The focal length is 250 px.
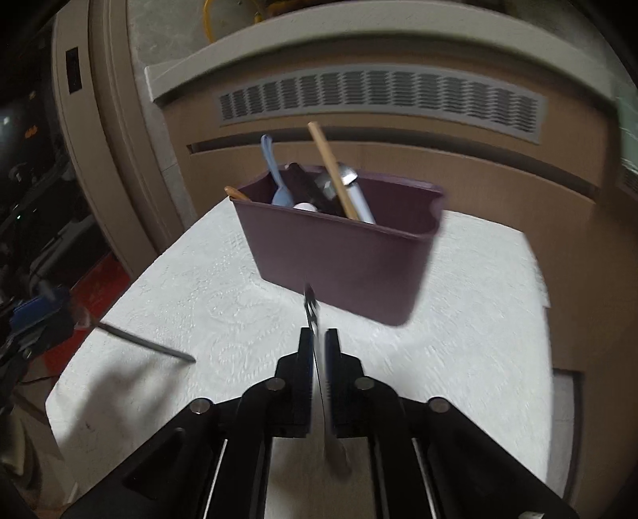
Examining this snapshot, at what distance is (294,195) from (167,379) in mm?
234

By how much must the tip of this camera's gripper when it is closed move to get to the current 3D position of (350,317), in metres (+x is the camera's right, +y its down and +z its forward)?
(0.030, 0.008, 0.097)

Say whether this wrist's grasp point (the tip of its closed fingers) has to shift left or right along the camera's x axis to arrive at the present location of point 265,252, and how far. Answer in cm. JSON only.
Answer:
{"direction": "left", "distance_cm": 5.2}

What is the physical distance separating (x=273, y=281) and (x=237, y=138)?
0.354 m

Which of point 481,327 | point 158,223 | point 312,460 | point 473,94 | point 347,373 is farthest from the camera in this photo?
point 158,223

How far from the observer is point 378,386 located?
2.97 inches

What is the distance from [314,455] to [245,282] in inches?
7.83

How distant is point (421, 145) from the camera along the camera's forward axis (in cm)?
31.7

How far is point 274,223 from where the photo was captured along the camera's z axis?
0.647 ft

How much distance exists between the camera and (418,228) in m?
0.208

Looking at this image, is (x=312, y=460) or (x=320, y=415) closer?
(x=312, y=460)

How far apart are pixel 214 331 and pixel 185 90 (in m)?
0.522

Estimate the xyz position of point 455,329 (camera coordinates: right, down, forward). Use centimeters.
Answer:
(12.9, 5.5, 19.9)

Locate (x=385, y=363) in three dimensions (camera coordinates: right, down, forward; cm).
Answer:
(5.6, 7.7, 18.9)

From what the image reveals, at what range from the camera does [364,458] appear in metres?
0.135

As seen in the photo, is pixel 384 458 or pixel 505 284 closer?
pixel 384 458

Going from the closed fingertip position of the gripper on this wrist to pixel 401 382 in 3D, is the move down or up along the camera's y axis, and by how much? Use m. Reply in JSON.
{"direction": "down", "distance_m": 0.053}

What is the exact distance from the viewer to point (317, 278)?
220 mm

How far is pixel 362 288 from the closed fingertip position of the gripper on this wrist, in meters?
0.079

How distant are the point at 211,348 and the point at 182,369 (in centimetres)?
3.9

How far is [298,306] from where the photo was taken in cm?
24.4

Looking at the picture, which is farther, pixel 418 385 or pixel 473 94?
pixel 473 94

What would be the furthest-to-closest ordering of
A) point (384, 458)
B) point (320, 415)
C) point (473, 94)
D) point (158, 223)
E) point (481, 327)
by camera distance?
1. point (158, 223)
2. point (473, 94)
3. point (481, 327)
4. point (320, 415)
5. point (384, 458)

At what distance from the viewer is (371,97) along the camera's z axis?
28.8 cm

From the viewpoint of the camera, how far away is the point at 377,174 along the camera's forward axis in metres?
0.210

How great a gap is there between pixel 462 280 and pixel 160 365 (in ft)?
1.109

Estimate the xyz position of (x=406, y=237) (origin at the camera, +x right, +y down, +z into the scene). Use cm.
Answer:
(5.5, -2.0, 14.4)
